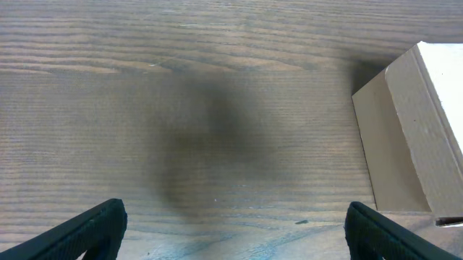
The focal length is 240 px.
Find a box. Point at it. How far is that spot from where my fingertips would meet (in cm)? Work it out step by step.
Where the fingertips would meet: pixel (230, 213), depth: about 9.5 cm
Box: pixel (409, 102), depth: about 19.9 cm
Forward = object depth - fingertip depth = 19.9 - 9.5 = 10.4 cm
Right of the fingertips: about 15.1 cm
Down from the fingertips: about -5.8 cm
Straight-line distance = sqrt(forward^2 + right^2 + down^2) = sqrt(10.4^2 + 15.1^2 + (-5.8)^2) = 19.2 cm
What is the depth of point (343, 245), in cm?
23.4
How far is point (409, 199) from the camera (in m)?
0.203
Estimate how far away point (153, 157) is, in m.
0.247
